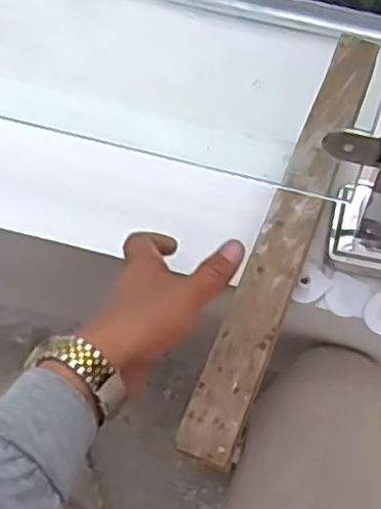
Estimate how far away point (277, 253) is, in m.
0.545
